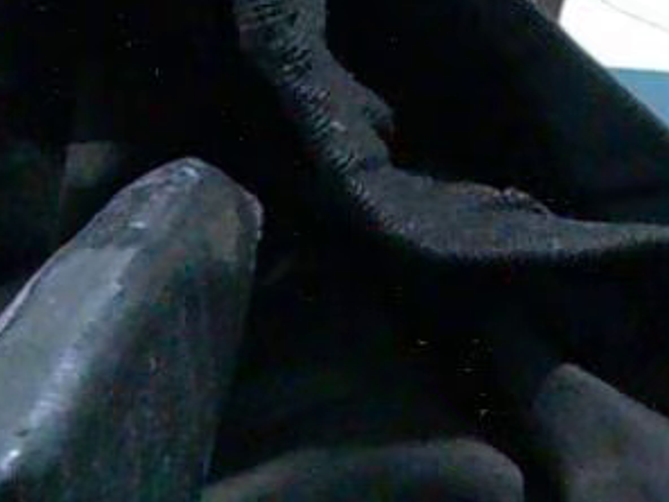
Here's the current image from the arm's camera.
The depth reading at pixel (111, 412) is 68 mm.
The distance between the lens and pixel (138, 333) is 72 mm.
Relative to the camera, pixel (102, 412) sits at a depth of 67 mm.
